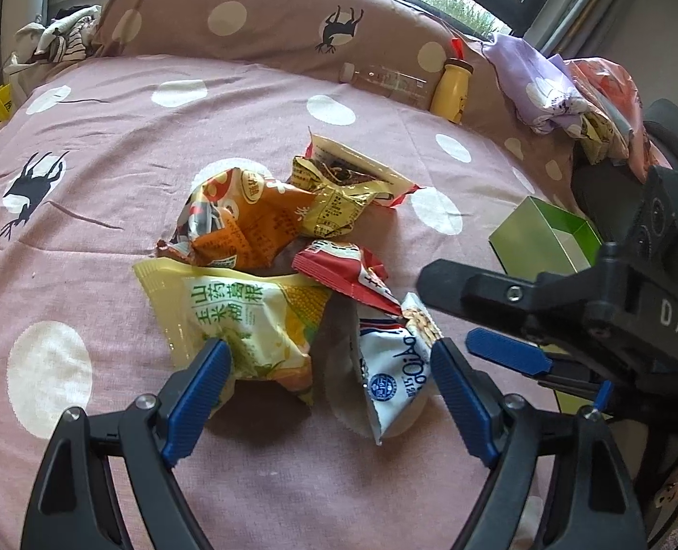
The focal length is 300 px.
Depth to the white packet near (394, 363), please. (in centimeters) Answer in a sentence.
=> The camera sees the white packet near (394, 363) at a depth of 13cm.
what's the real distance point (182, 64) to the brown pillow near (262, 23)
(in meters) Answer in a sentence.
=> Measured in 3D, the distance from point (182, 64) to the brown pillow near (262, 23) is 0.17m.
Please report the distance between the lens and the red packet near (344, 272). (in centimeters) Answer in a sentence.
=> Measured from the camera, the red packet near (344, 272) is 15cm away.
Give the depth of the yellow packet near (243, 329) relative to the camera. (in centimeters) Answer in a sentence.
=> Measured from the camera, the yellow packet near (243, 329) is 12cm away.
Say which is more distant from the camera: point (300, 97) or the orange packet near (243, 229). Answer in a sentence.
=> Between point (300, 97) and the orange packet near (243, 229), the more distant from the lens is point (300, 97).
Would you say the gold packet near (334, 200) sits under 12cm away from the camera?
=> no
